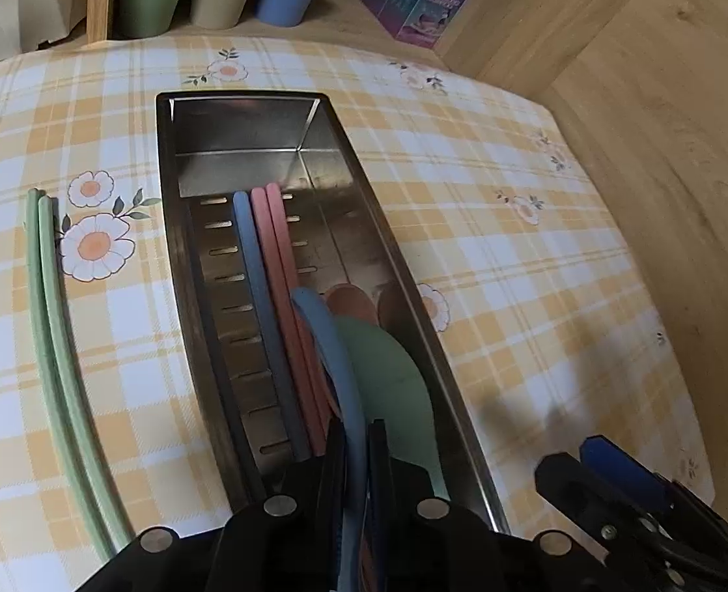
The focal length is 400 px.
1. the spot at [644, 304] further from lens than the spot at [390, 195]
yes
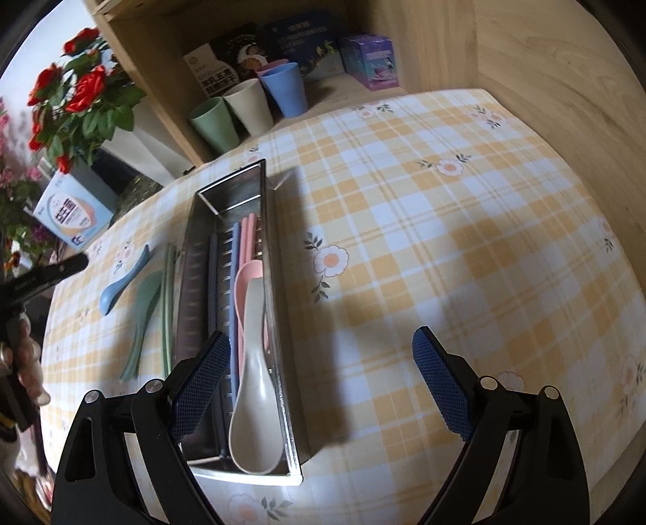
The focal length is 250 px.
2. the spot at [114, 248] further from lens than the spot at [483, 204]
yes
